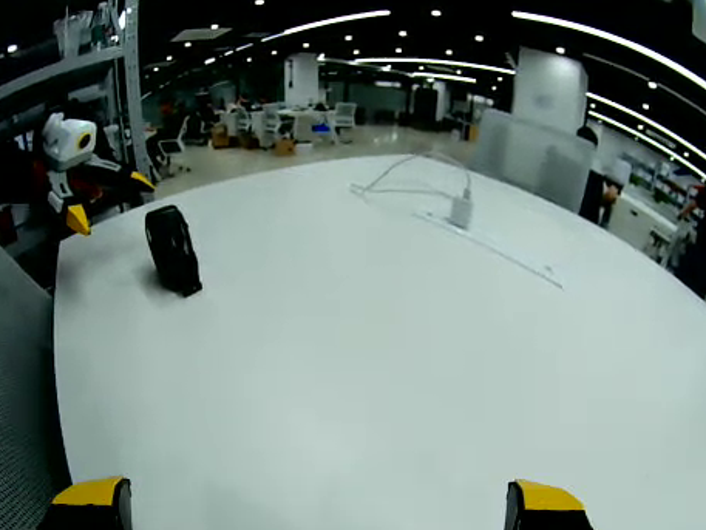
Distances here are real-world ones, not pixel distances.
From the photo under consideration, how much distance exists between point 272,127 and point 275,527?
14.821ft

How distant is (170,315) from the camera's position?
28.0cm

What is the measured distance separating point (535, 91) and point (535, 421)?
4465mm

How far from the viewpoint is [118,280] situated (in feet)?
1.076

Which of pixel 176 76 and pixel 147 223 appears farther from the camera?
pixel 176 76

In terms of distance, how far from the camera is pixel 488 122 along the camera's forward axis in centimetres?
107.7

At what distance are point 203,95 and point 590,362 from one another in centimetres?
595.9

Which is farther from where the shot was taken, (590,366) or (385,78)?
(385,78)

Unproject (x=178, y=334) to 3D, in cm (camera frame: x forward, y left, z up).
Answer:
(25.8, 15.6, -5.8)

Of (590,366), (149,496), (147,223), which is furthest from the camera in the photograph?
(147,223)

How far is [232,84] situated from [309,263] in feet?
18.924

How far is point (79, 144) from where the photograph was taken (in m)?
0.295

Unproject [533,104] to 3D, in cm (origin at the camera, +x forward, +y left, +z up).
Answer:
(334.8, -230.2, 213.1)

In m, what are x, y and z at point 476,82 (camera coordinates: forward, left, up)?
(4.669, -2.125, 3.162)

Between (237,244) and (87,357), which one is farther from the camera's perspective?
(237,244)

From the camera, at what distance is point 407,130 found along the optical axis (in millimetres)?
5198

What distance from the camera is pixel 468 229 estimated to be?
496 millimetres

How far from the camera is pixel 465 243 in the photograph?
0.452 meters

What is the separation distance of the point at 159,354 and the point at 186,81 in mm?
5846

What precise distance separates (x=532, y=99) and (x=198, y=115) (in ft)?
16.152

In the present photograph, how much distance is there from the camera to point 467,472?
0.171 metres

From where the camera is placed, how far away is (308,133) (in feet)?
13.963

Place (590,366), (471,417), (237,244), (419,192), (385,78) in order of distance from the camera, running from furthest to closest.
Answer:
(385,78) > (419,192) > (237,244) > (590,366) > (471,417)
